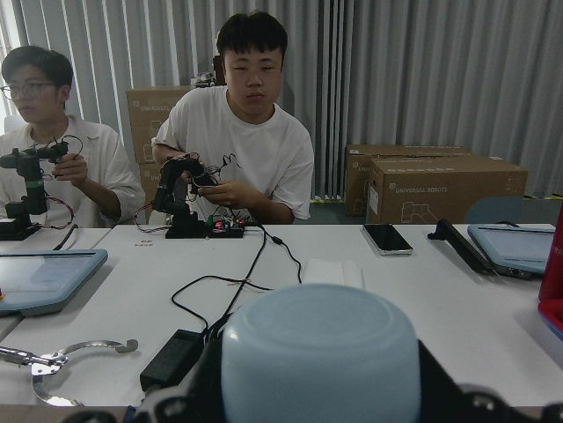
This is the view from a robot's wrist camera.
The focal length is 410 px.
Query: in the picture how much farther away the spot at pixel [500, 45] is than the spot at pixel [231, 122]
(Unit: cm)
Result: 176 cm.
Query: Is the spot at pixel [167, 226] set back farther from the camera than the spot at pixel [268, 261]?
Result: Yep.
Query: Work out how far the spot at pixel [8, 157] is from the camera's viewpoint. (Unit: cm)
Result: 101 cm.
Query: How far is the spot at pixel [438, 115] from me, looking through this camera? (Unit: cm)
Result: 326 cm.
Query: Now find how far the spot at pixel [500, 45] is from the spot at pixel [231, 122]. (Unit: cm)
Result: 270 cm.
Query: Estimate the true distance between the spot at pixel [167, 226] and the spot at pixel [8, 157]. (Unit: cm)
Result: 42 cm.
